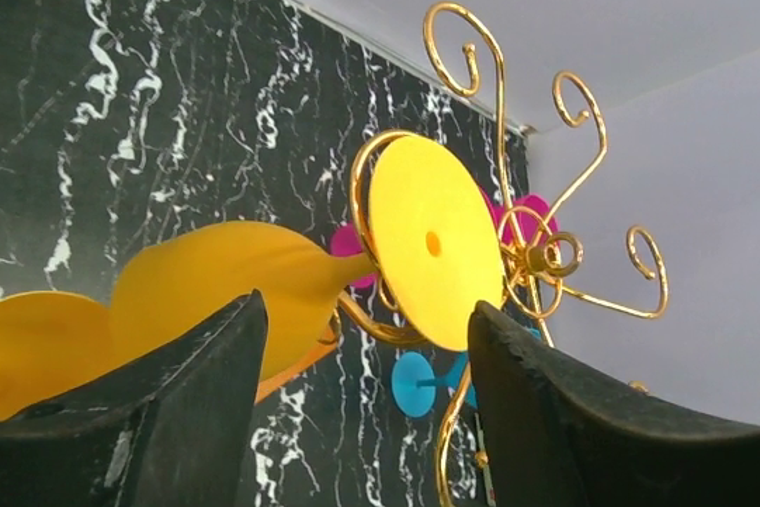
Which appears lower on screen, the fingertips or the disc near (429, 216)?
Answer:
The fingertips are lower in the image.
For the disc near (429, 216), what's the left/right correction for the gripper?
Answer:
Something like 21 mm right.
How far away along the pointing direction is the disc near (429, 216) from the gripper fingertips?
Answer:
About 45 mm, forward only.
